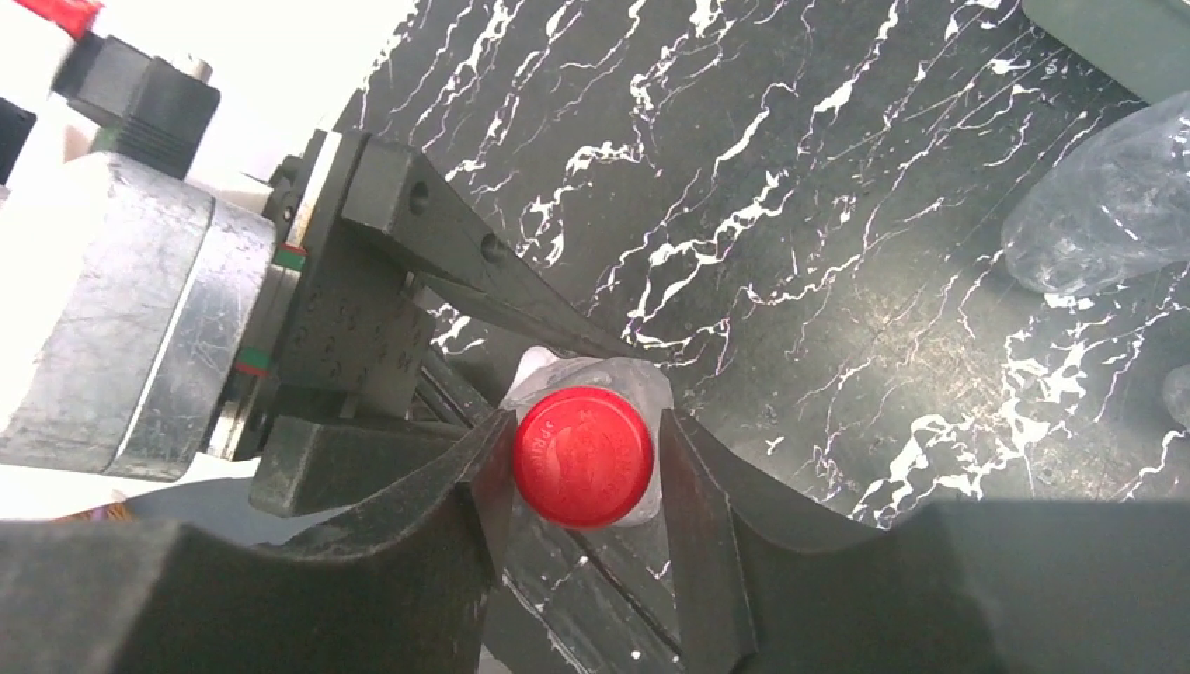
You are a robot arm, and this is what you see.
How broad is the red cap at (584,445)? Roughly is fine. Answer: 3 cm
